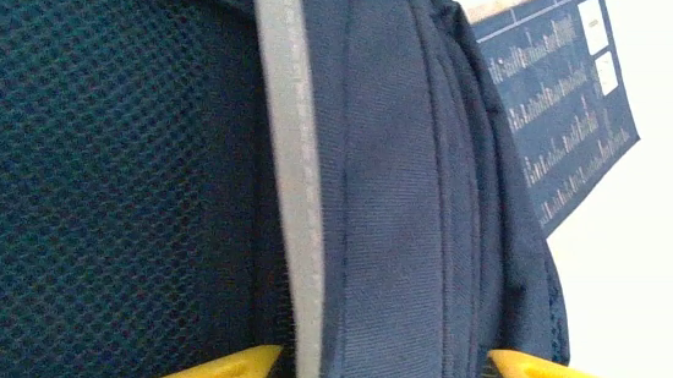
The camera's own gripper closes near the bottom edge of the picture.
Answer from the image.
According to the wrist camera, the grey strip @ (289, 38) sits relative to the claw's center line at 0.060 m up.
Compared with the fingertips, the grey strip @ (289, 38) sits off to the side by 0.017 m to the left.
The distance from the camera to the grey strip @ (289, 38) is 0.080 m.
